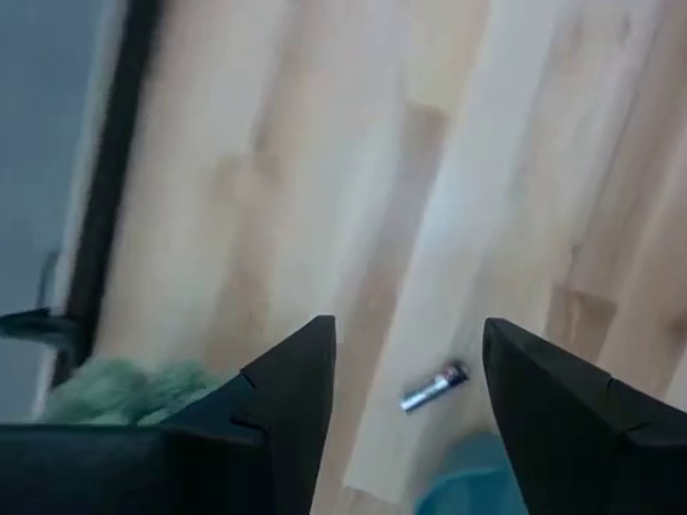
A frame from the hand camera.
For the part of the teal bin seen at (x=475, y=488) to be kept by the crop, which half of the frame should be trimmed off, right or left?
Answer:
Left.
If the camera image were mistakenly flipped horizontally, would the black-and-copper battery seen at (x=450, y=376) appear to the right or left of the gripper?
Answer:
Left.
